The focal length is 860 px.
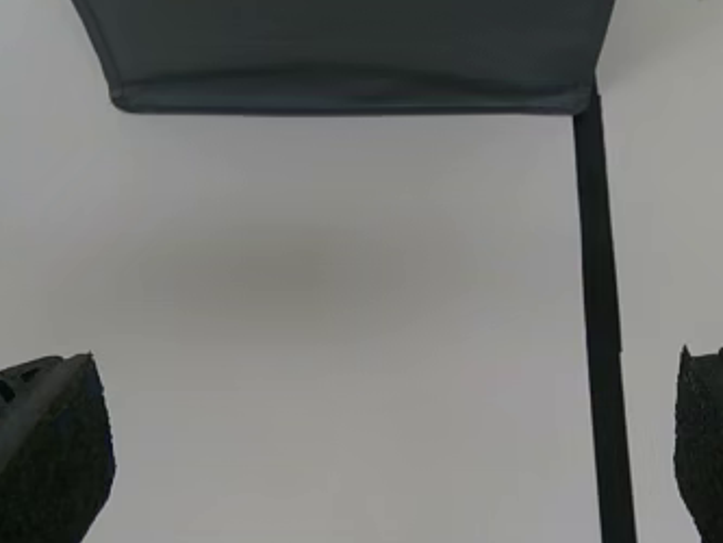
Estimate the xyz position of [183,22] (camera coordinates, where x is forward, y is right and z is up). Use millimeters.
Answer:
(483, -95, 134)

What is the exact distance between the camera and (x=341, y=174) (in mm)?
520

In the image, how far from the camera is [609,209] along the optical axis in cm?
50.0

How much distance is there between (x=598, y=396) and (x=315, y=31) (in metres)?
0.251

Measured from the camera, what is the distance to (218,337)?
47.4 centimetres

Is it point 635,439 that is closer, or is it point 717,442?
point 717,442

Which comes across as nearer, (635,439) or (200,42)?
(635,439)

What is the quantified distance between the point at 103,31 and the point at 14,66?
0.101m

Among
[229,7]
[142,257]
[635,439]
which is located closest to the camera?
[635,439]

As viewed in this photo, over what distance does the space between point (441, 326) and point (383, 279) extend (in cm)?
4.4

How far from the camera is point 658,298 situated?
47.1cm

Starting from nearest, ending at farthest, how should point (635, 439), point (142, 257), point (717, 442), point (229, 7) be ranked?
point (717, 442) < point (635, 439) < point (229, 7) < point (142, 257)

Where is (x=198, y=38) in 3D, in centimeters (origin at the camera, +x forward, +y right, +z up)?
(49.5, -8.9, 12.9)

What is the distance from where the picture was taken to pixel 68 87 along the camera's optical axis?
22.08 inches

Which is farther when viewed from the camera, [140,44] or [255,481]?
[140,44]

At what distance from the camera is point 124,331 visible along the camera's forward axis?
478 mm

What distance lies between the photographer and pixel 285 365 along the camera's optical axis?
18.23 inches

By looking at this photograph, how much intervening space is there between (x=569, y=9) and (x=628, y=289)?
15.8 centimetres

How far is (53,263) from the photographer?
501 mm

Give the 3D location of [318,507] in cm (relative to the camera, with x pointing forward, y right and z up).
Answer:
(42.6, -2.1, -11.8)

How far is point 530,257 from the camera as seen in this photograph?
0.488m

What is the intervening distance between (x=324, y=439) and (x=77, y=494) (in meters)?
0.339

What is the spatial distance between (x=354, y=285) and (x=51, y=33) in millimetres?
272
